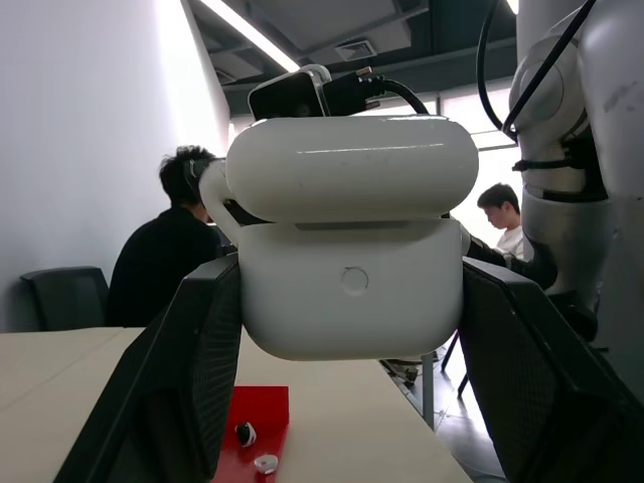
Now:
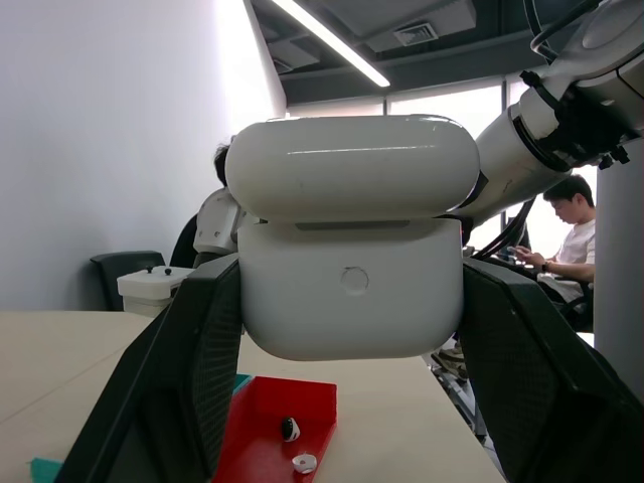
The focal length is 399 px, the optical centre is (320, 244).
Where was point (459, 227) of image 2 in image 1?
on the gripper
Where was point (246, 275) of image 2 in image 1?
on the gripper
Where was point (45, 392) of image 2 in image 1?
out of view
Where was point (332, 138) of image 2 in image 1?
moved
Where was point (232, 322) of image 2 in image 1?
on the gripper
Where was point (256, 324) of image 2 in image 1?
on the gripper
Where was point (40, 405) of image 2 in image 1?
out of view
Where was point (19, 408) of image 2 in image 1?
out of view
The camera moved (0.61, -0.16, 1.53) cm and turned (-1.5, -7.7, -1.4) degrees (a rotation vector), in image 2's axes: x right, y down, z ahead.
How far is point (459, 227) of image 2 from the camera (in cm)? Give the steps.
Same point in image 1: it moves with the camera, so can't triangulate
Depth ≈ 9.0 cm
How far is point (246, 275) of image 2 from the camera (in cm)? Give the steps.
Same point in image 1: it moves with the camera, so can't triangulate
Depth ≈ 8.8 cm
